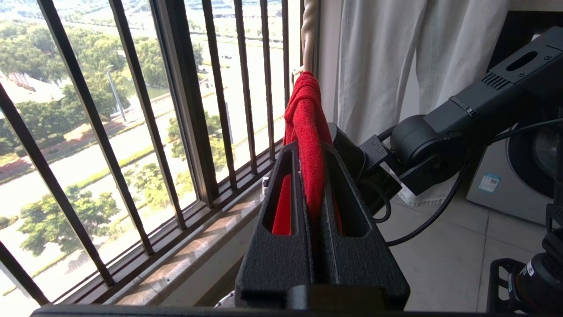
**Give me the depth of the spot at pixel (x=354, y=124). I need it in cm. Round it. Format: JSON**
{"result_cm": 90}

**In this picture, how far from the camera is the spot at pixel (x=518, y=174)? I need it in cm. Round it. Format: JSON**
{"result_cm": 131}

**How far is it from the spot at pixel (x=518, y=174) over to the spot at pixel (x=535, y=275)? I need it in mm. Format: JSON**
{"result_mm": 1054}

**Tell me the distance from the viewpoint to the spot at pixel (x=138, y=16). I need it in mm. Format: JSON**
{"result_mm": 736}

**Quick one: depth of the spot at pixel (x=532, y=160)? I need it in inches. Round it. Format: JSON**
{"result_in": 51}

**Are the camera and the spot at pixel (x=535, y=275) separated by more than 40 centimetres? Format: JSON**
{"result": true}

